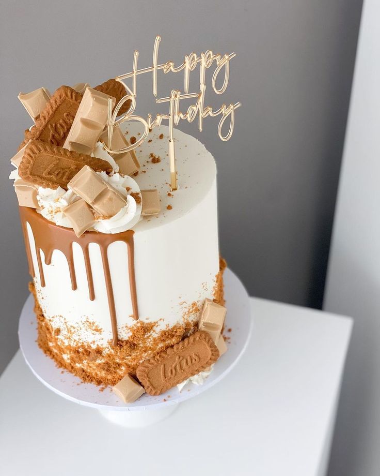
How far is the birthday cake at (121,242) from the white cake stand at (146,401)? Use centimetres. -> about 13.7 cm
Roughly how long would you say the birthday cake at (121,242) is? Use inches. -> about 9.3 in
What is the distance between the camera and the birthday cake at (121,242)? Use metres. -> about 0.619 m
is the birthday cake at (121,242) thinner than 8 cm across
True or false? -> false
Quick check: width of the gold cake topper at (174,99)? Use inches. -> about 4.4 in
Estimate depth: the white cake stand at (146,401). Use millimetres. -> about 678 mm
